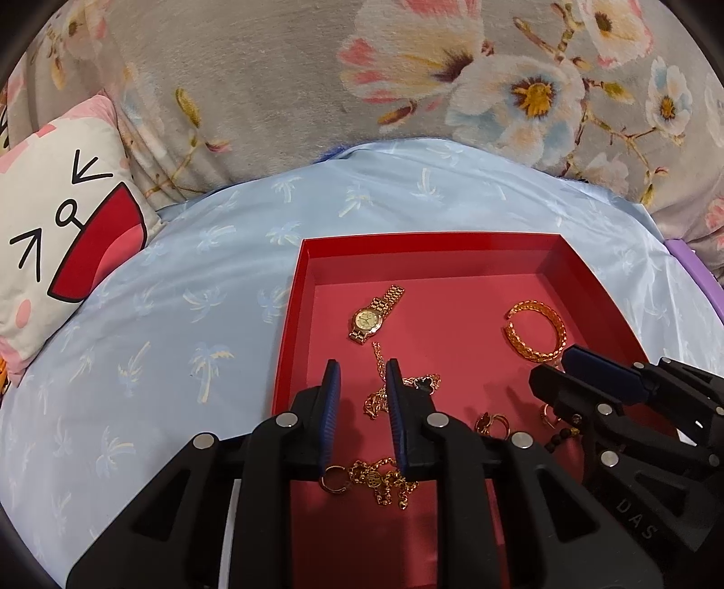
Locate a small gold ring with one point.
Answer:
[334,478]

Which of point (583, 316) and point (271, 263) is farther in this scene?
point (271, 263)

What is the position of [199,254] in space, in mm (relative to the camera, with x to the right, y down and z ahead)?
(-181, -44, 270)

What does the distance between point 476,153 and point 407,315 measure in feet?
0.869

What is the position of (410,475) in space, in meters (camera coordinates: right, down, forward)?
(0.014, 0.051, 0.065)

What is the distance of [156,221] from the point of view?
13.34 inches

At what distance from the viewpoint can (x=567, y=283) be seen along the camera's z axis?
0.209m

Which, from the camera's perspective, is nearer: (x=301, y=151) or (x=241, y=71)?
(x=241, y=71)

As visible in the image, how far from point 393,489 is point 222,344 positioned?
0.167 metres

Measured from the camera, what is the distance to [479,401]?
6.39 inches

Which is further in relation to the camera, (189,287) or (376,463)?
(189,287)

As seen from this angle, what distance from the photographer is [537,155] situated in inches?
12.96

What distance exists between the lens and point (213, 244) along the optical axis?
0.911ft

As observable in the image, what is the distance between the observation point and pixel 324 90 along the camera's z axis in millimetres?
281

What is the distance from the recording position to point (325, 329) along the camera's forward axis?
21.1 cm

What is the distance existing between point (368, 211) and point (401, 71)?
7.40 inches

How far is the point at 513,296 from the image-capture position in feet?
0.747

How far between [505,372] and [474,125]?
0.324 m
